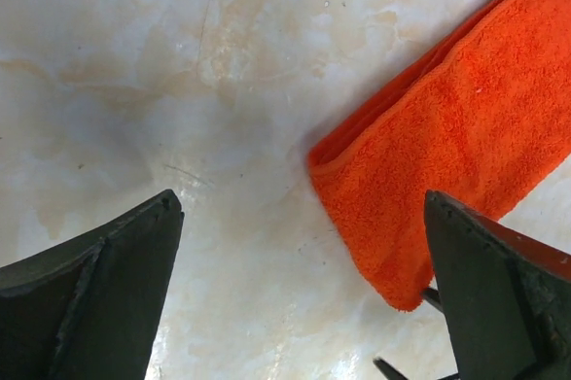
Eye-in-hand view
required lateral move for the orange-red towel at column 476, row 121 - Right.
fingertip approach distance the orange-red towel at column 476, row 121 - 8.6 cm.
